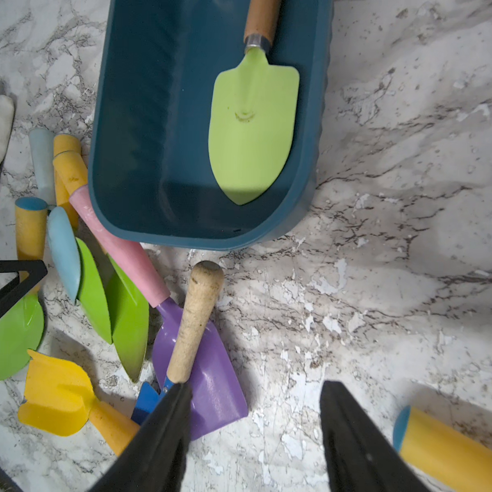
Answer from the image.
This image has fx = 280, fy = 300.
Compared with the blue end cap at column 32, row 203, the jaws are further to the right in the image.
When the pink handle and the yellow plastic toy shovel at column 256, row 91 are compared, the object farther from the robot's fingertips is the yellow plastic toy shovel.
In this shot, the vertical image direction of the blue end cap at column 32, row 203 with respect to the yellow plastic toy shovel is down.
